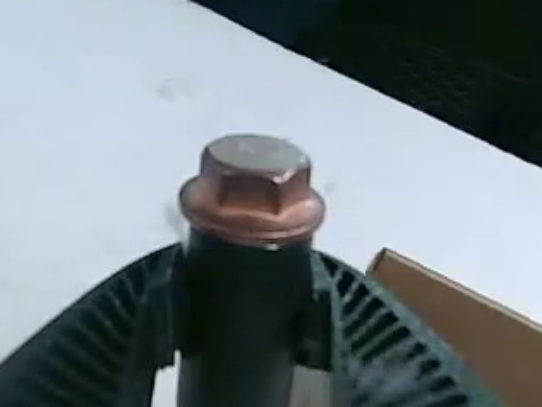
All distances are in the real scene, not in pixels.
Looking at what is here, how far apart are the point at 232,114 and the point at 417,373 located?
1.140 feet

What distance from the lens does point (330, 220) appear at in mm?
403

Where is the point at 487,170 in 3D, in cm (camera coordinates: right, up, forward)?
(13.5, 2.0, 48.1)

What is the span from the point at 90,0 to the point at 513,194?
286 mm

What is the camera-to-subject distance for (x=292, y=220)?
0.116 m

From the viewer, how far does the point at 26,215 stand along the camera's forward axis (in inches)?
13.45

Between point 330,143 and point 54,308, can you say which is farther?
point 330,143

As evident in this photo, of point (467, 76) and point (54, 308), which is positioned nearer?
point (54, 308)

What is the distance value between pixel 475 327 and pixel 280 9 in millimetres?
294

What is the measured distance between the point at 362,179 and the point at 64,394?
350 mm

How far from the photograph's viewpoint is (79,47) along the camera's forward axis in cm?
43.6

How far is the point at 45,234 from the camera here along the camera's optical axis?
13.31 inches

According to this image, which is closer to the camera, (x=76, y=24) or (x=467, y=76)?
(x=76, y=24)

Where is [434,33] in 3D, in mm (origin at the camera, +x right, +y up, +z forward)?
(150, 155, 699)

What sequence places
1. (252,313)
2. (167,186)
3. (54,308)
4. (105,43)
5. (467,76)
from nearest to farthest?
(252,313), (54,308), (167,186), (105,43), (467,76)

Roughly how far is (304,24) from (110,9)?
15.2cm

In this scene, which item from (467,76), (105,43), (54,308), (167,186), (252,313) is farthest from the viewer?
(467,76)

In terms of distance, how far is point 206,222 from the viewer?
0.116m

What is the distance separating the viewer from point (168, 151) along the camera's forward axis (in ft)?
1.309

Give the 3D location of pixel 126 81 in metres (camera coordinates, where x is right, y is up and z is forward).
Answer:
(-0.081, 0.068, 0.428)

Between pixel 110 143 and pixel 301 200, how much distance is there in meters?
0.287

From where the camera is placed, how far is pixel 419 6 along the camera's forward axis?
672 mm

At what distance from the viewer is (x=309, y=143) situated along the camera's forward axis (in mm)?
443
